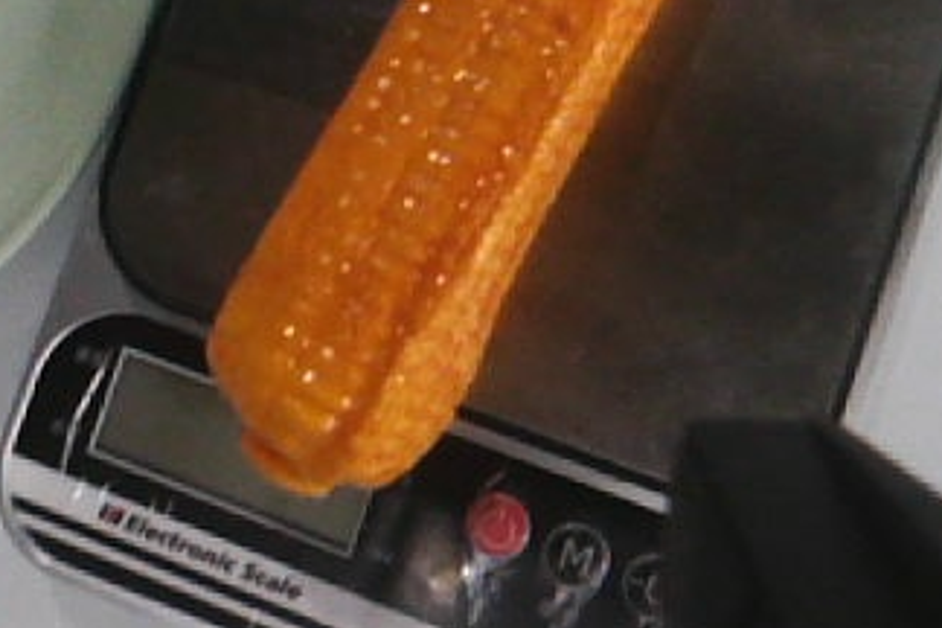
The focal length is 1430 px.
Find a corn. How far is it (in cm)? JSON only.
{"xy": [478, 138], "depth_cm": 21.8}
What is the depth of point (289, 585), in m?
0.27
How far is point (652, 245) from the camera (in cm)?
24.9
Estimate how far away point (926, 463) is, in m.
0.27
